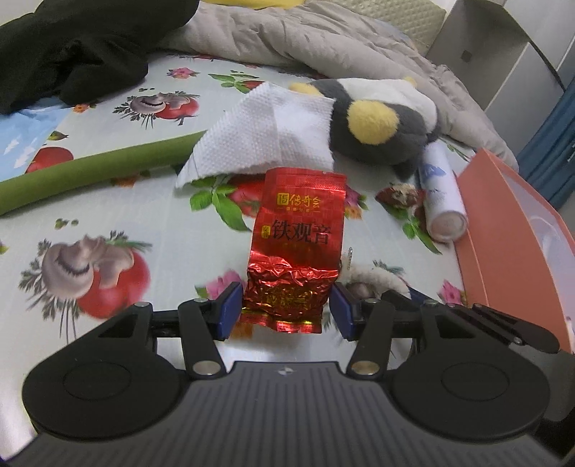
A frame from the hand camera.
[request] What's the camera's distance to the point at <266, 133>? (in meters) A rough figure will do.
[reply] 0.26
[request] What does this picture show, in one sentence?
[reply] A black gripper holds a shiny red packet over a white surface with a fruit and leaf pattern, with a green rod, a crumpled white item, a plush toy and other objects around it.
[request] What's the distance from my viewpoint to the point at <377, 122>? (in meters) A rough figure will do.
[reply] 0.26
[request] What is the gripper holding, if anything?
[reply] A shiny red packet
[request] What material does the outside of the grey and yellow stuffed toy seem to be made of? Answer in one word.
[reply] Fabric
